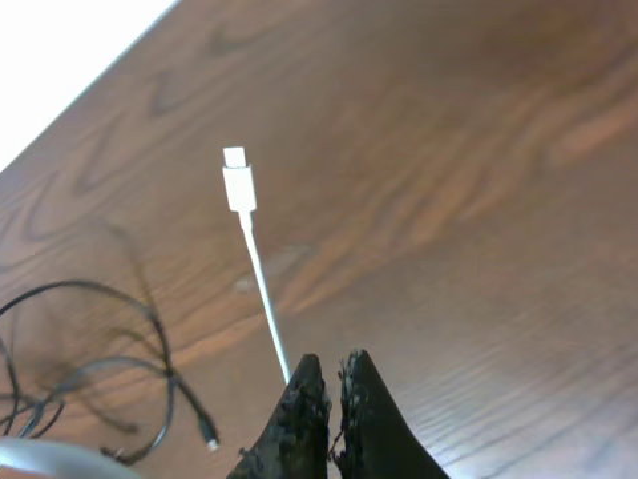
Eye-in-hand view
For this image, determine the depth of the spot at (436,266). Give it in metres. about 0.32 metres
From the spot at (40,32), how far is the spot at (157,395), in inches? about 15 inches
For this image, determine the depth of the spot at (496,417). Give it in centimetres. about 29 centimetres
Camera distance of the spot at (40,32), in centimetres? about 43 centimetres
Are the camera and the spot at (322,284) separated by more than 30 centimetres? yes
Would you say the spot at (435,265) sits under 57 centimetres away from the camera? yes
